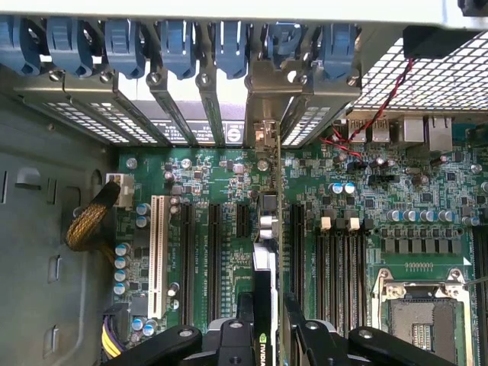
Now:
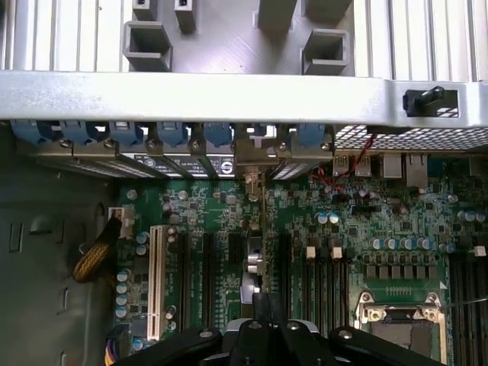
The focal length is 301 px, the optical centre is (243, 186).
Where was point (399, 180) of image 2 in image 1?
[420, 146]
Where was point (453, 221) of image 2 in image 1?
[477, 193]
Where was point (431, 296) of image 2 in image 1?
[454, 273]
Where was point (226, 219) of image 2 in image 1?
[233, 190]
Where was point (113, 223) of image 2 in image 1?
[111, 185]
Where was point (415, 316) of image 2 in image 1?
[437, 294]
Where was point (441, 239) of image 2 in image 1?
[465, 211]
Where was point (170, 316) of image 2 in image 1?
[172, 293]
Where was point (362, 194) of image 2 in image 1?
[380, 162]
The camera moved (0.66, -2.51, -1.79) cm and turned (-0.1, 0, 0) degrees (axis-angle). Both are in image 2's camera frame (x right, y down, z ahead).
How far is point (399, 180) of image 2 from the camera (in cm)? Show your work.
In image 1: (420, 146)
Lens distortion: small
With the camera's turn undone = (420, 146) rotated by (0.1, 0, 0) degrees = (420, 145)
Parallax in y = 145 - 180 = -35 px
Pixels from centre = 145 - 186 = -41 px
Depth = (focal length · move down - pixels from centre · move ahead) / parallax = (301 · (-2.51) - (-41) · (-1.79)) / (-35) = (-755.51 - 73.39) / (-35) = -828.9 / (-35) = 23.7 cm
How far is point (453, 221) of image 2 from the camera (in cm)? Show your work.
In image 1: (477, 193)
Lens distortion: small
With the camera's turn undone = (477, 193) rotated by (0.1, 0, 0) degrees = (477, 192)
Parallax in y = 192 - 221 = -29 px
Pixels from centre = 192 - 186 = 6 px
Depth = (focal length · move down - pixels from centre · move ahead) / parallax = (301 · (-2.51) - 6 · (-1.79)) / (-29) = (-755.51 - (-10.74)) / (-29) = -744.77 / (-29) = 25.7 cm
